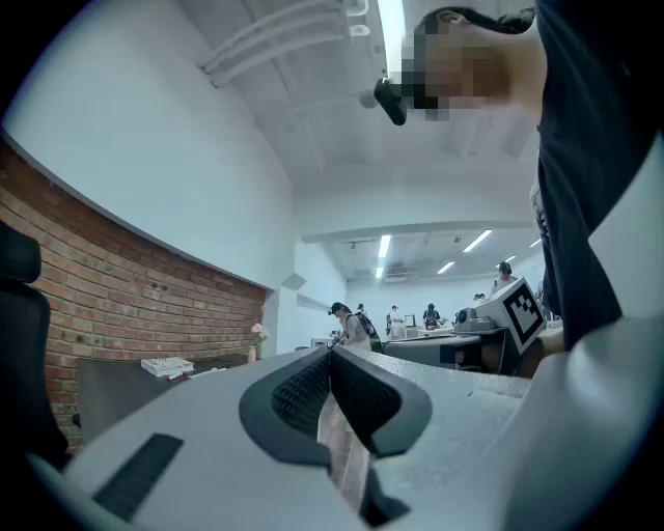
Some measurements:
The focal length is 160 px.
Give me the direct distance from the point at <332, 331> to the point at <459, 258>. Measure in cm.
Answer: 467.4cm
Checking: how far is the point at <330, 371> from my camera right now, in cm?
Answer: 10.1cm
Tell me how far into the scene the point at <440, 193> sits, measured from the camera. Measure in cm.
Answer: 166.8cm
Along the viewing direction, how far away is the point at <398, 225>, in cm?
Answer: 168.3cm
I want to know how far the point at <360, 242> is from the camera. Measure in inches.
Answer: 142.5in
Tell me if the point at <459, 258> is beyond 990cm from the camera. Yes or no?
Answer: no
